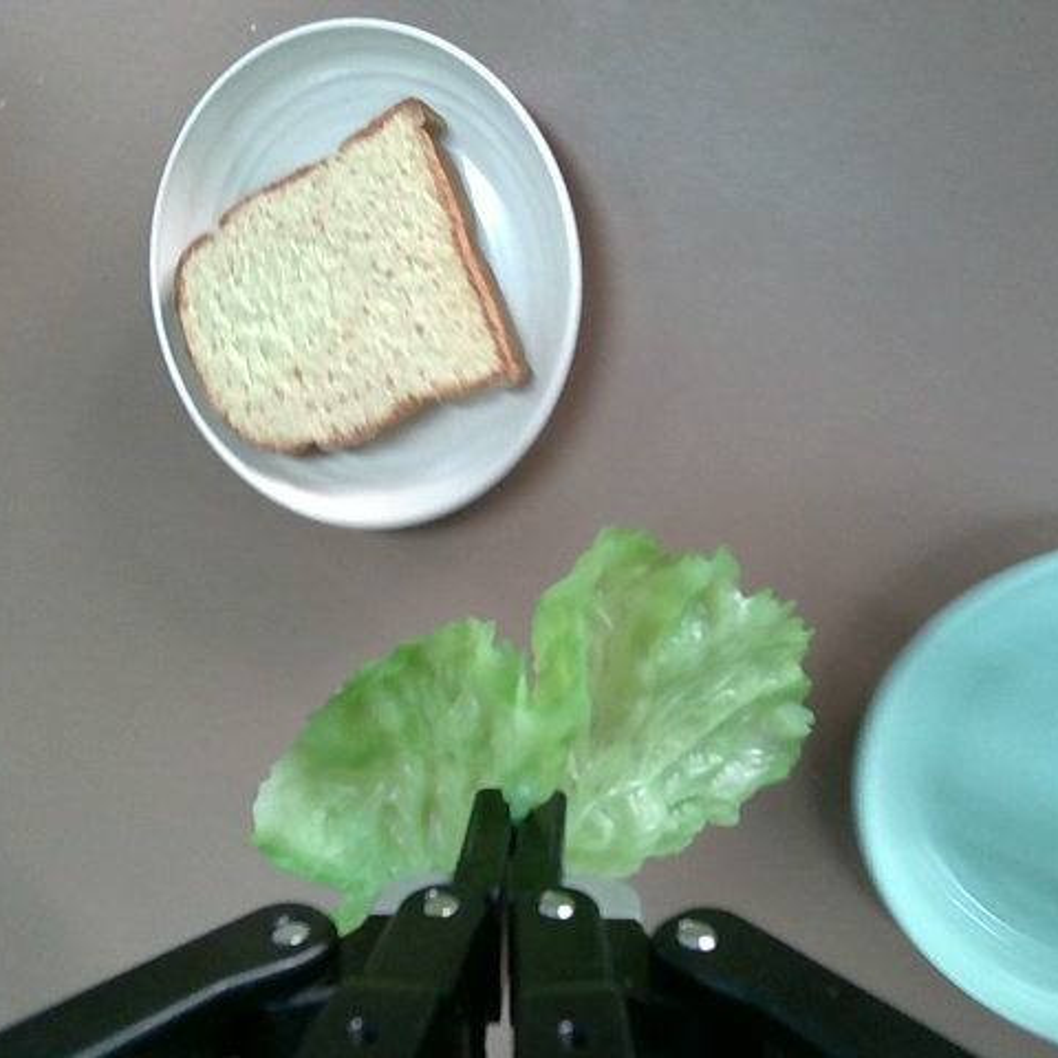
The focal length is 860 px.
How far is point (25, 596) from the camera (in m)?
0.469
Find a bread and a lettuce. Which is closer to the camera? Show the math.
Bread: pixel (338, 303), depth ≈ 34.9 cm
Lettuce: pixel (655, 710), depth ≈ 15.9 cm
Compare the depths: 15.9 < 34.9
Closer to the camera: lettuce
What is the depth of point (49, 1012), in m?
0.095
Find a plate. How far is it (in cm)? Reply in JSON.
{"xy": [303, 89], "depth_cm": 34.6}
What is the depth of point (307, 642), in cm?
41.8
